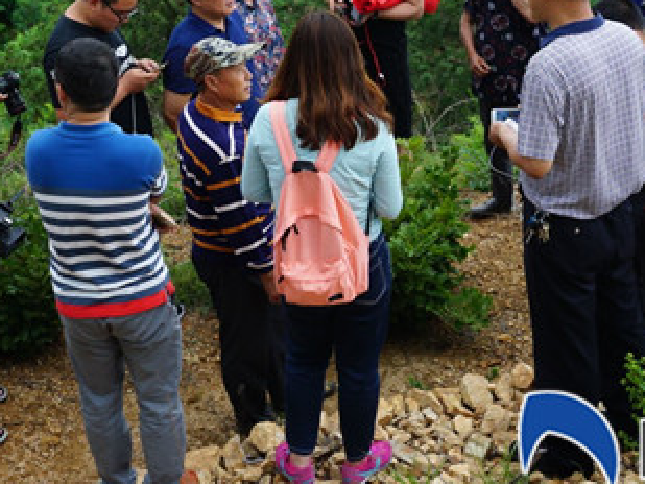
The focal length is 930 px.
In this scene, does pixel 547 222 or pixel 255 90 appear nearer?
pixel 547 222

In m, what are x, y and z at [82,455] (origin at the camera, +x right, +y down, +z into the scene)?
(-0.99, 0.88, 3.88)

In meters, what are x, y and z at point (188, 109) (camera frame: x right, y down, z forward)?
(-0.46, -0.46, 3.18)

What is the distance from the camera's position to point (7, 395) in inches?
164

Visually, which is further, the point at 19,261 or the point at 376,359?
the point at 19,261

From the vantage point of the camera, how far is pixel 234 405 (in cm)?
375

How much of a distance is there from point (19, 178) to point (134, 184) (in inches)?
160

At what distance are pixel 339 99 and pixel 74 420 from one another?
2074mm

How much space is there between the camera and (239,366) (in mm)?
3636

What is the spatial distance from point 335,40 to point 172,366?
4.06 ft

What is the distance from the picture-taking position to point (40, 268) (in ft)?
13.7

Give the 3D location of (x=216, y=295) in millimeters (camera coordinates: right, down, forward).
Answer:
(-396, 196, 3464)

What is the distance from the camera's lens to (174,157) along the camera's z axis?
281 inches

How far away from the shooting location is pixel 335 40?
2.79 m

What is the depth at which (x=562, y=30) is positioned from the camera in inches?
113

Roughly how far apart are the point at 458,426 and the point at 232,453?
0.90 m

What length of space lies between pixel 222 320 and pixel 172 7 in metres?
7.95

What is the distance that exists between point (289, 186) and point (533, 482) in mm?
1409

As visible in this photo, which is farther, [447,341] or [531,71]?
[447,341]

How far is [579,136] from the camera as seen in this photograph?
289cm

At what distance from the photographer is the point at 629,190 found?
10.1 feet
